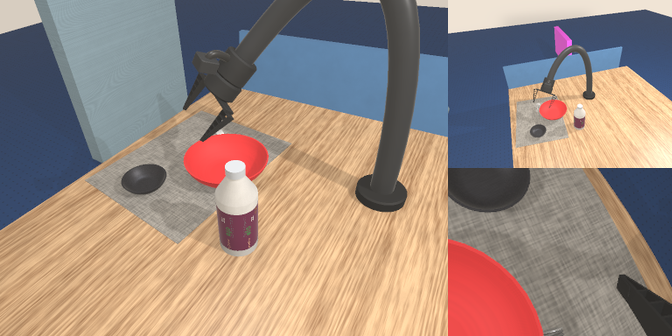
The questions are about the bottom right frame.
Which is at a greater distance from the camera, the spot at (547, 174) or the bowl at (455, 325)?
[A] the bowl at (455, 325)
[B] the spot at (547, 174)
Answer: [B]
How do the spot at (636, 229) and the spot at (491, 233) compare, which is closer to the camera?
[A] the spot at (491, 233)
[B] the spot at (636, 229)
Answer: [A]
What's the length of the vector from the spot at (589, 227) to the spot at (476, 288)? I need it in inches. Roughly is fine.
Answer: 6 inches.
What is the depth value of the spot at (637, 331)?
[A] 7 inches
[B] 4 inches
[C] 11 inches
[D] 2 inches
Answer: [C]
Tell me the distance between the spot at (491, 233) and the bowl at (455, 325).
[A] 2 inches
[B] 4 inches
Answer: [B]
Estimate the distance between the camera and the spot at (589, 227).
[A] 12 inches
[B] 6 inches
Answer: [A]
